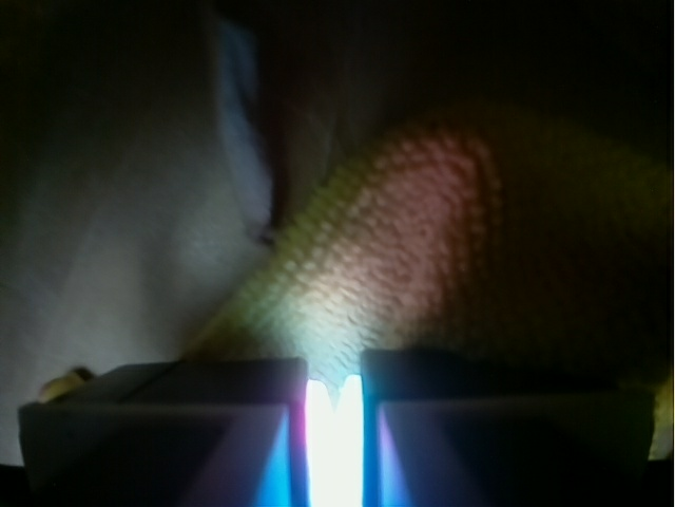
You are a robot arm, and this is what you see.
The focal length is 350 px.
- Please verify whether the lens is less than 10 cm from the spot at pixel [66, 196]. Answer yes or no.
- Yes.
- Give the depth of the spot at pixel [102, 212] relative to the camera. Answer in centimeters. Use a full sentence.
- The distance from the camera to the spot at pixel [102, 212] is 6.2 cm.
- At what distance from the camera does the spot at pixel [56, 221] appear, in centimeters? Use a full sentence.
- The spot at pixel [56, 221] is at a depth of 6.3 cm.
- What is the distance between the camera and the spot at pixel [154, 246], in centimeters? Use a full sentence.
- The camera depth at the spot at pixel [154, 246] is 6.3 cm.
